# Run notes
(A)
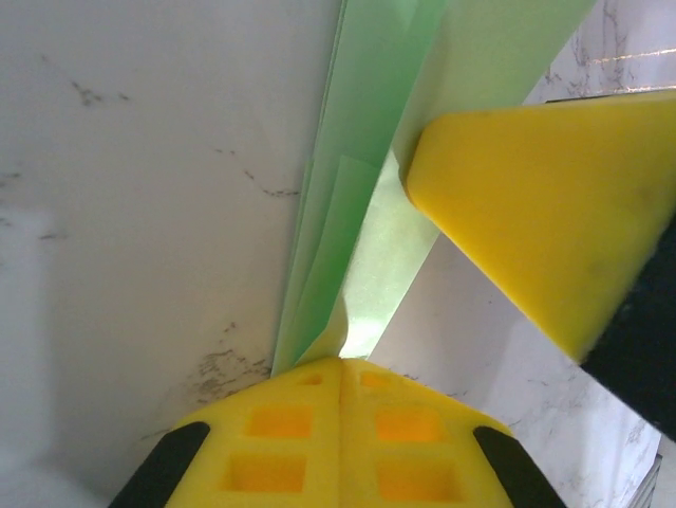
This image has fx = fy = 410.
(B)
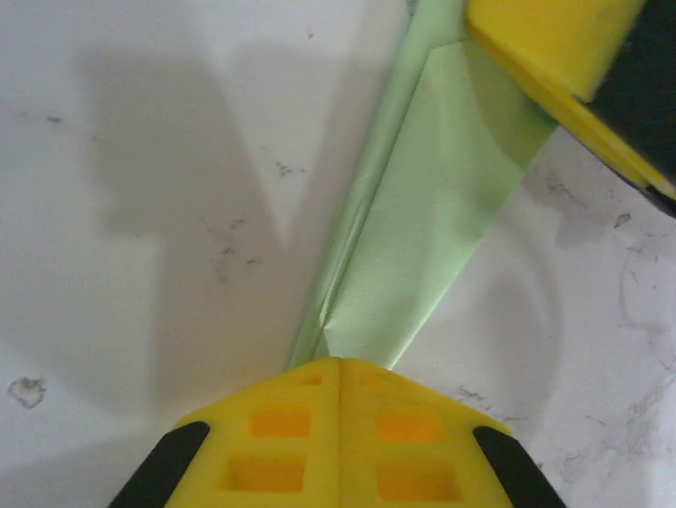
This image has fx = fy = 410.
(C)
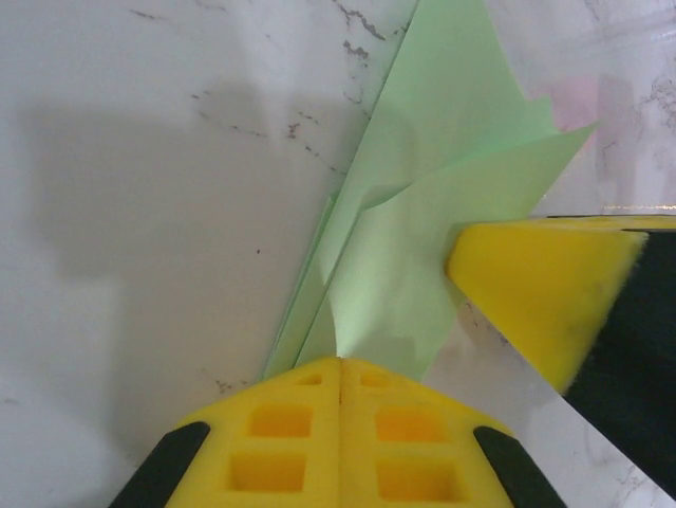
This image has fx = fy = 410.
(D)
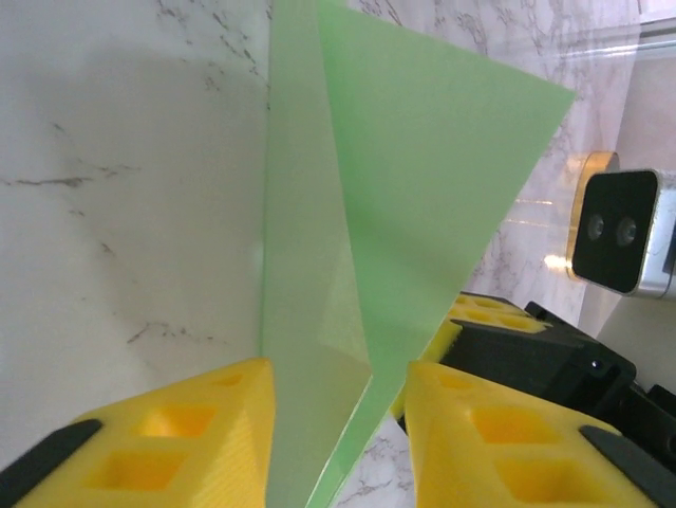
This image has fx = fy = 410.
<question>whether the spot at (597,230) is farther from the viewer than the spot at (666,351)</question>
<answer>Yes</answer>
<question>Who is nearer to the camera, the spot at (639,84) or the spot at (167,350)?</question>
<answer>The spot at (167,350)</answer>
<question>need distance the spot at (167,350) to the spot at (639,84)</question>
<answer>74 cm</answer>
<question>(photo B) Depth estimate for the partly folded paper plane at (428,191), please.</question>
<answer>11 cm</answer>
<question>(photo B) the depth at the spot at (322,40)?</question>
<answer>8 cm</answer>
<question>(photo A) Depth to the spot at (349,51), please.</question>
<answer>8 cm</answer>
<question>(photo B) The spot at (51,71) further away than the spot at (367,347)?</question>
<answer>No</answer>
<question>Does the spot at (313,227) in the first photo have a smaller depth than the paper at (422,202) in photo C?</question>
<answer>Yes</answer>
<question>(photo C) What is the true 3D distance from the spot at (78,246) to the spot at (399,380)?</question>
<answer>6 cm</answer>
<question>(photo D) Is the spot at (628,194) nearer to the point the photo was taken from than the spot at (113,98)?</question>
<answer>No</answer>
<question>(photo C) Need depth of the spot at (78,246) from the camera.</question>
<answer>6 cm</answer>
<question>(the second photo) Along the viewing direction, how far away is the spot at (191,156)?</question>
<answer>7 cm</answer>
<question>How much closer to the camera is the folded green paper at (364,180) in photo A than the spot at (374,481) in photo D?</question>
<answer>12 cm</answer>
